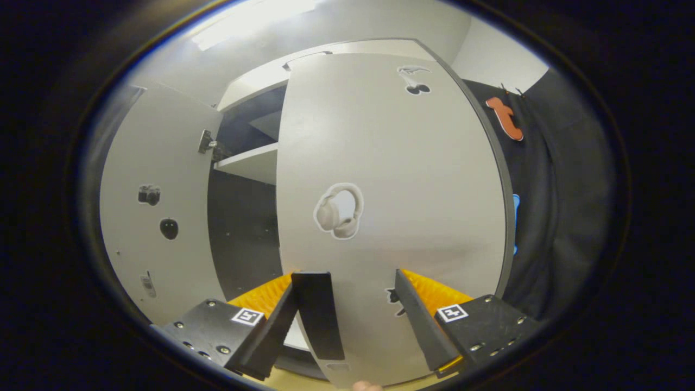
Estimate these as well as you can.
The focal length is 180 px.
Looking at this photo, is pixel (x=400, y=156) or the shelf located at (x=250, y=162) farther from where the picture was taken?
The shelf located at (x=250, y=162).
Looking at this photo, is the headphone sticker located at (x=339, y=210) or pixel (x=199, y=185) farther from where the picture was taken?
Pixel (x=199, y=185).
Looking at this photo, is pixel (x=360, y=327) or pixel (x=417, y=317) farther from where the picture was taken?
Pixel (x=360, y=327).
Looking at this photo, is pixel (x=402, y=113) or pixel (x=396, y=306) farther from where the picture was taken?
Pixel (x=402, y=113).
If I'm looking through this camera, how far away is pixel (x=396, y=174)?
0.162 m.
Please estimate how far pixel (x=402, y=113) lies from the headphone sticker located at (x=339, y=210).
0.143 m.
